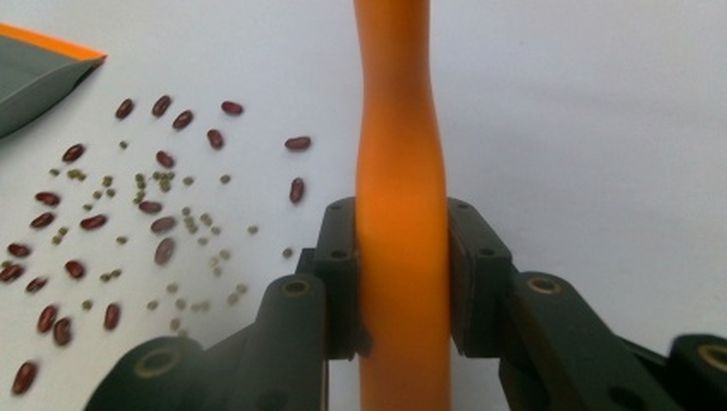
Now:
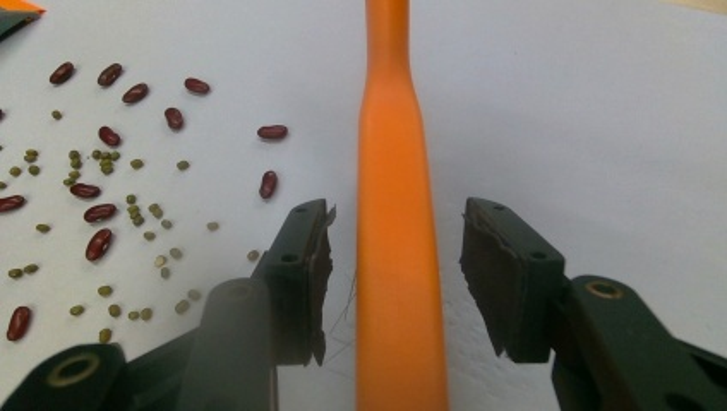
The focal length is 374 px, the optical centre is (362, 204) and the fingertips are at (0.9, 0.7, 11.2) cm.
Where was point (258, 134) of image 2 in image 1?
[285, 146]
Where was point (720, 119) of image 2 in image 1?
out of view
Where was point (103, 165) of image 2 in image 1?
[162, 184]
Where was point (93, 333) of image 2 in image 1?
[165, 323]
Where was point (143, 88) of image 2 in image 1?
[188, 114]
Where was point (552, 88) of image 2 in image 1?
[558, 74]
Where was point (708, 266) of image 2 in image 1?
[721, 238]
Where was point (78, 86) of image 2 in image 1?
[137, 118]
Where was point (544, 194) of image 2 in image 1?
[552, 179]
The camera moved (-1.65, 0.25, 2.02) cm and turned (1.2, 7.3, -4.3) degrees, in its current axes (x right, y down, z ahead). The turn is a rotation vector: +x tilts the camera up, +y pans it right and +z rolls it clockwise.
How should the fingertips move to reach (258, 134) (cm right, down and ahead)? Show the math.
Same point in image 1: (285, 146)
Lens distortion: small
Without the rotation = (285, 146) rotated by (-1.2, -7.3, 4.3) degrees = (239, 145)
Shift in x = 239 − 258 = -19 px
Pixels from centre = 239 − 362 = -123 px
Depth = (focal length × move right − pixels from centre × move ahead) / shift = (374 × (-1.65) − (-123) × 2.02) / (-19) = (-617.1 − (-248.46)) / (-19) = -368.64 / (-19) = 19.4 cm
Right of the camera = (x − centre x) × depth / focal length = (258 − 362) × 19.4 / 374 = -5.4 cm
Down from the camera = (y − centre y) × depth / focal length = (134 − 204) × 19.4 / 374 = -3.6 cm
From the fingertips = (right, down, depth) − fingertips = (-5.4, -3.6, 19.4) − (0.9, 0.7, 11.2) = (-6.3, -4.3, 8.2) cm
Between the fingers? no
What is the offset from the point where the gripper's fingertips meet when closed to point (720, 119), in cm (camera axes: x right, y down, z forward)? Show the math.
Same point in image 1: out of view, so can't triangulate
Depth by eye ≈ 19.5 cm
Right of the camera ≈ 18.8 cm
Down from the camera ≈ -4.5 cm
From the fingertips = (right, down, depth) − fingertips = (18.8, -4.5, 19.5) − (0.9, 0.7, 11.2) = (17.9, -5.2, 8.3) cm
Between the fingers? no
